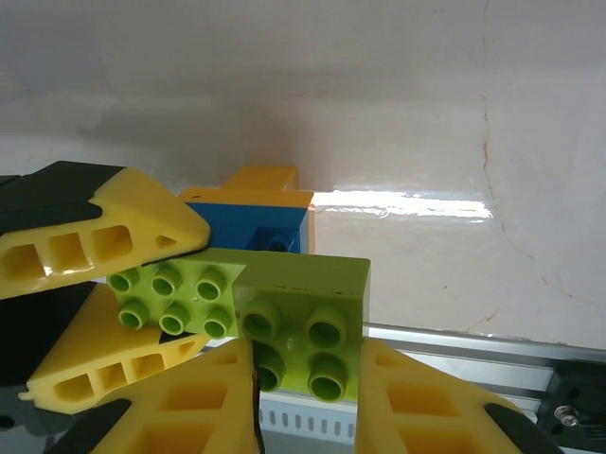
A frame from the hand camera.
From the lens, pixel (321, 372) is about 3.4 in away.
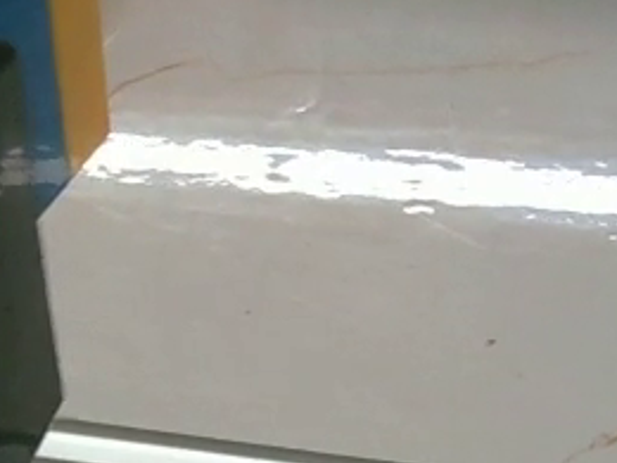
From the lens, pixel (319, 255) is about 7.5 in away.
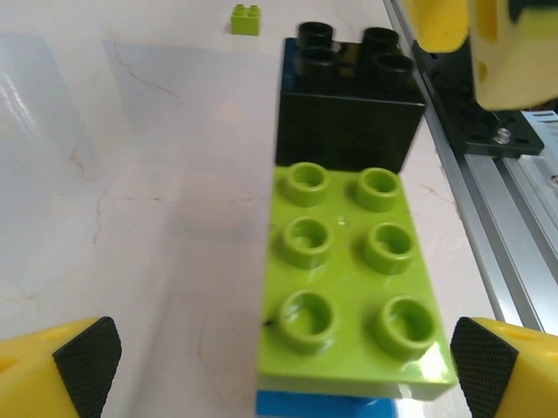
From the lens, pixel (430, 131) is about 11.2 in away.
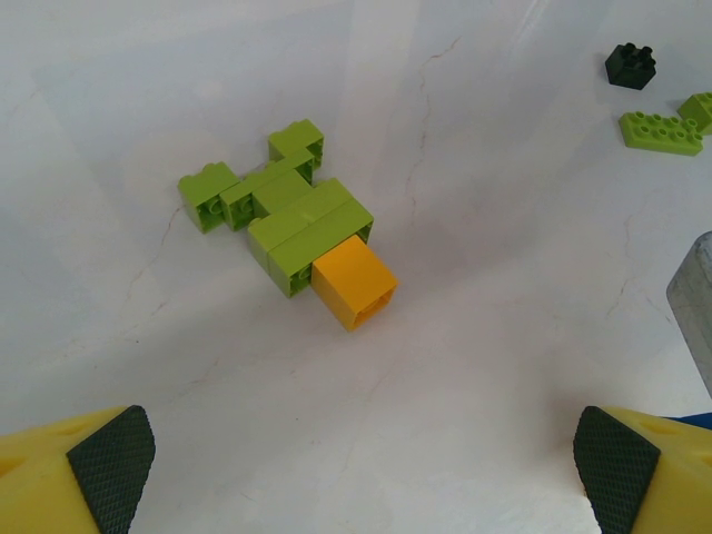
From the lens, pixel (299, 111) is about 13.1 in away.
